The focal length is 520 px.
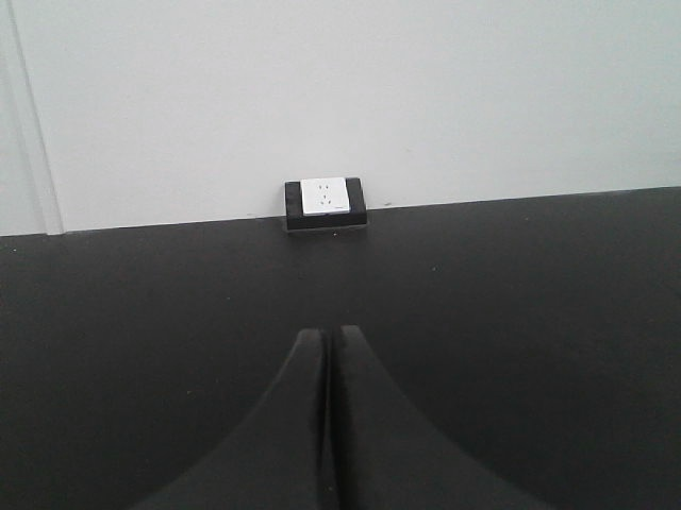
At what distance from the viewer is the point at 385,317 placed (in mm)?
631

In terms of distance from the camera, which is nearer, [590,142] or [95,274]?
[95,274]

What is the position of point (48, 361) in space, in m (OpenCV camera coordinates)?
(-0.305, 0.142, 0.572)

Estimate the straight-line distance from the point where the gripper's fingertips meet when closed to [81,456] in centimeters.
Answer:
40.9

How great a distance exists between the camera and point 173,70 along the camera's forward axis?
0.91 metres

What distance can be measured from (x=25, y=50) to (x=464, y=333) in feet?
2.69

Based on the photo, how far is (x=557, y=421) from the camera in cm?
45.3

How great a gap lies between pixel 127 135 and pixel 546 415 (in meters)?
0.80

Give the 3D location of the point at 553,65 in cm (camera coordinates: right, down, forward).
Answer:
(40.9, -30.4, 96.7)

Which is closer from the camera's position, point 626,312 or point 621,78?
point 626,312

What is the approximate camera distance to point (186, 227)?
3.177 ft

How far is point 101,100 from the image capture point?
2.989ft

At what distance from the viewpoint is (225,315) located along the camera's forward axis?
654 millimetres

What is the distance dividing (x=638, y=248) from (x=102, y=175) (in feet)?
2.95

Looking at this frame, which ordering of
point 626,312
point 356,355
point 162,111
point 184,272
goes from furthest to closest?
1. point 162,111
2. point 184,272
3. point 626,312
4. point 356,355

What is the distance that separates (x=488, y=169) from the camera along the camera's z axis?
3.373 ft

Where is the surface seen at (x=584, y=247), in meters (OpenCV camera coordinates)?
(0.387, 0.024, 0.803)

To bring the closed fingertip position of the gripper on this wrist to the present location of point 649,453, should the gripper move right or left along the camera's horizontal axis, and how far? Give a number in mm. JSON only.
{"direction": "right", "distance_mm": 251}

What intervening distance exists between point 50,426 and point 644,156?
43.38 inches

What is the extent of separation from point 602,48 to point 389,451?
108.3 cm

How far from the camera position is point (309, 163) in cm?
98.8

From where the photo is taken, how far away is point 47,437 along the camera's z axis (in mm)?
460

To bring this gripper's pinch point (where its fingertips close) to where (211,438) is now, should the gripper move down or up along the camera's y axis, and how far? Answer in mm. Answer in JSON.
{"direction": "down", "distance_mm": 148}

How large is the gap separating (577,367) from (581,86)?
0.66 metres

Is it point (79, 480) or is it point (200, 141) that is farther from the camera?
point (200, 141)

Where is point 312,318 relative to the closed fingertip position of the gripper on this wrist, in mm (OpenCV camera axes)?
(-22, 76, 519)

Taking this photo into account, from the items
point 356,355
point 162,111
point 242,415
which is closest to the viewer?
point 356,355
